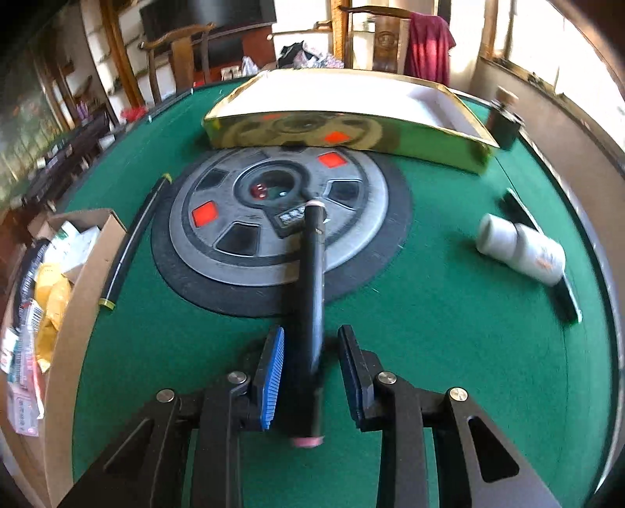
- depth to the surface at (254,210): 0.178 meters
- nearer item, the surface at (213,262) vs the surface at (195,161): The surface at (213,262)
- the surface at (215,310) z distance from camera: 0.139 meters
